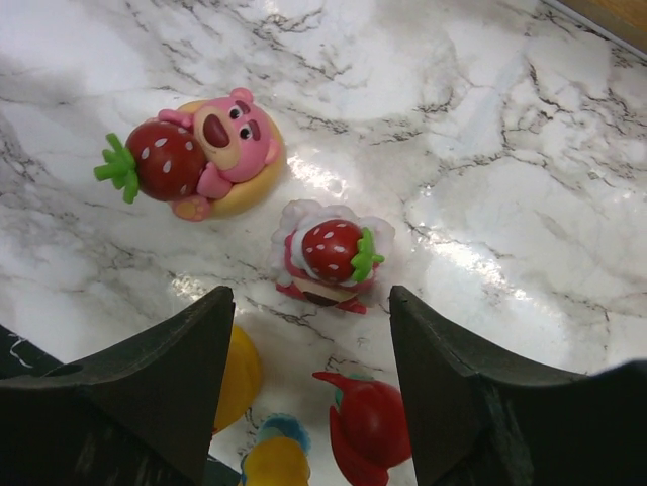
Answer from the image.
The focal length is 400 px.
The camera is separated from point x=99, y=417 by 6.3 cm.
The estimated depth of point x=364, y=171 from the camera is 19.5 cm.
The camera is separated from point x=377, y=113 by 19.5 cm.
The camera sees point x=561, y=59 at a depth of 19.3 cm.
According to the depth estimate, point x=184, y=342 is 9.9 cm from the camera.
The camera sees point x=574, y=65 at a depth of 19.3 cm.
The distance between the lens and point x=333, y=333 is 19.4 cm.
